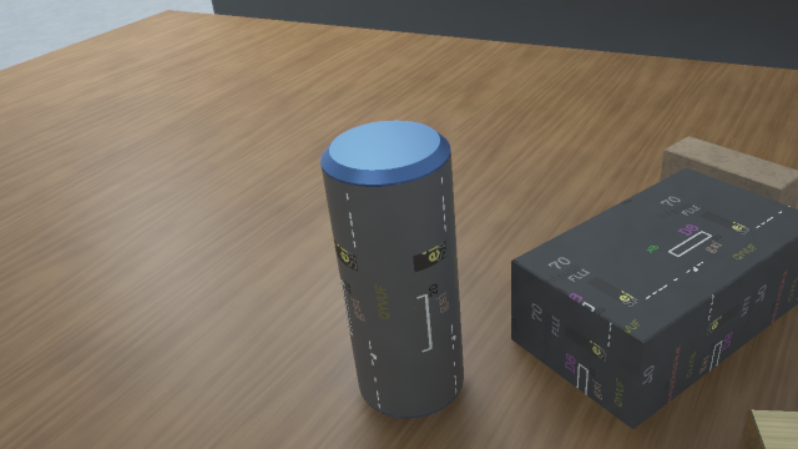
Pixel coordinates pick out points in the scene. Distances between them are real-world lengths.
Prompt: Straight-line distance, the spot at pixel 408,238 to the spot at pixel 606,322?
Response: 97 mm

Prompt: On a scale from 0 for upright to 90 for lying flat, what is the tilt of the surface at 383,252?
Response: 0 deg

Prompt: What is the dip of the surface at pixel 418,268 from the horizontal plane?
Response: 90 deg

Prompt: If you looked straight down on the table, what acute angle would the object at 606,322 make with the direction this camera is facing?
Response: 58 deg

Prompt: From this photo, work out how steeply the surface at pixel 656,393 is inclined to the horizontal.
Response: 90 deg

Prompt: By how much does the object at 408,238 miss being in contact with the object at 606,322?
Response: 33 mm

